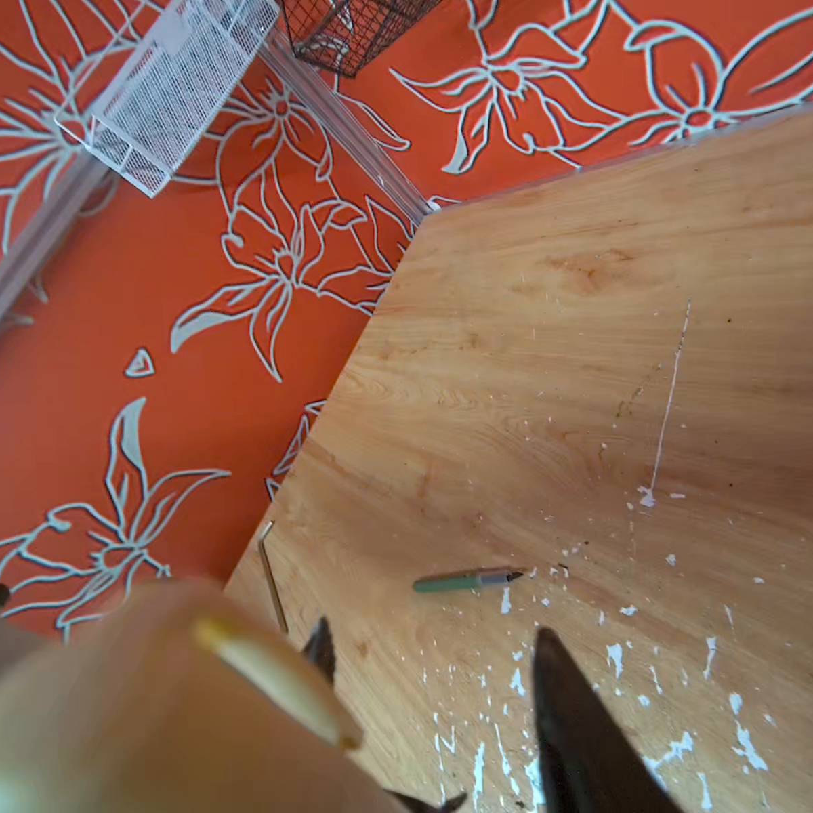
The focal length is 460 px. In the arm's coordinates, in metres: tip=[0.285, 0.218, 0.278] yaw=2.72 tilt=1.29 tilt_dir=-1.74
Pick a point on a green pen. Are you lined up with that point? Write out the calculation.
Green pen: pixel (491, 577)
Going straight down, the gripper lands at: (750, 755)
Offset right in the picture ~ -0.151 m
Offset up in the picture ~ 0.126 m
Picture right, in the arm's axes = (cos(yaw), sin(yaw)) = (cos(2.72), sin(2.72)) = (-0.912, 0.409)
Picture up, in the arm's axes = (-sin(yaw), cos(yaw)) = (-0.409, -0.912)
Move = offset right * picture right + offset up * picture up = -0.151 * (-0.912, 0.409) + 0.126 * (-0.409, -0.912) = (0.086, -0.177) m
Target = tip + move = (0.285, 0.218) + (0.086, -0.177) = (0.371, 0.041) m
Length of the move = sqrt(0.086**2 + (-0.177)**2) = 0.197 m
Lined up (within 0.02 m)? 0.197 >= 0.02, so no
